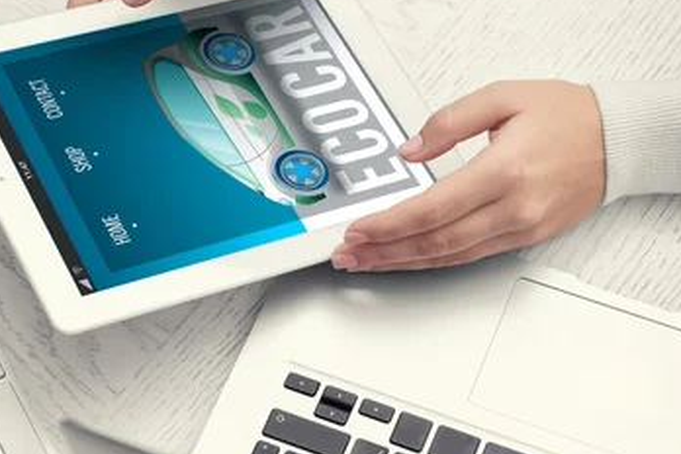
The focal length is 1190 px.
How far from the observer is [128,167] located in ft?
2.28

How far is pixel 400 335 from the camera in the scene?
70cm

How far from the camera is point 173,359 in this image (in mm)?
695

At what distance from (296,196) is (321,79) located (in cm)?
9

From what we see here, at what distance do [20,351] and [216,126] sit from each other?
177mm

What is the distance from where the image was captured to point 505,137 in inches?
28.9

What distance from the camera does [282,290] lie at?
706 mm

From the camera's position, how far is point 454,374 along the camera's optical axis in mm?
685

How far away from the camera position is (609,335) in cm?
71

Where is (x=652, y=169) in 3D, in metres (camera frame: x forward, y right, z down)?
(0.76, 0.19, -0.04)

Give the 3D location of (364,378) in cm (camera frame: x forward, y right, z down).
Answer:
(68, 1, 9)

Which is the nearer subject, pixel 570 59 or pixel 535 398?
pixel 535 398

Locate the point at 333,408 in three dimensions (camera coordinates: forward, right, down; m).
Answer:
(0.67, 0.00, 0.10)

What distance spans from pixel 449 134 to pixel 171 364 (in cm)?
21

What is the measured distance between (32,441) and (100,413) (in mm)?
49

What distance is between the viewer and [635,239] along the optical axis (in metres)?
0.76

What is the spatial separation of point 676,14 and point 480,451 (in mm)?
352

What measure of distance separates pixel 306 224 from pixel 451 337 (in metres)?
0.11

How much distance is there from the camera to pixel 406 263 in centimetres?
70

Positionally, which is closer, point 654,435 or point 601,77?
point 654,435
